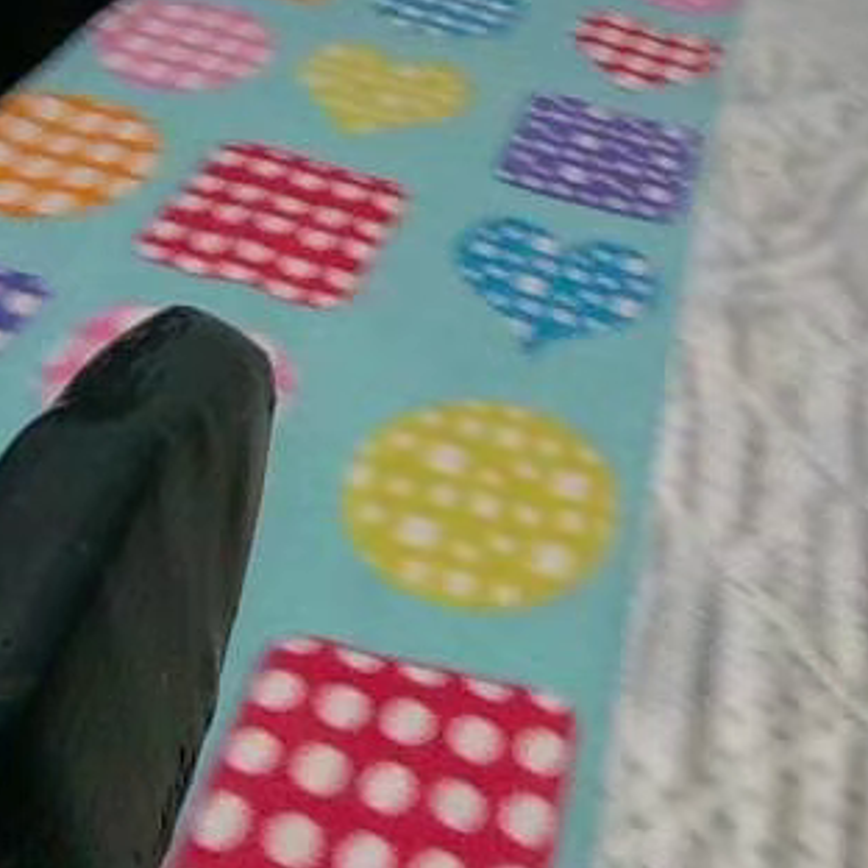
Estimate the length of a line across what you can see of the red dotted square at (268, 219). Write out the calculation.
Actual size ≈ 13.1 cm
Endpoints: (180, 194), (377, 252)
Size in the image = sqrt((377 - 180)^2 + (252 - 194)^2) = 205 px
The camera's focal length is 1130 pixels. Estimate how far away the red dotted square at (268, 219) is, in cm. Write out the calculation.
Depth = focal length * actual size / size in the image = 1130 * 13.1 / 205 = 72.2 cm
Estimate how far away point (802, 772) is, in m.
0.469
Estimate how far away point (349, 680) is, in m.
0.468
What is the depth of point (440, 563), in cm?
52.1
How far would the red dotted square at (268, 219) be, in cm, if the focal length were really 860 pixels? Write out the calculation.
Depth = focal length * actual size / size in the image = 860 * 13.1 / 205 = 55.0 cm
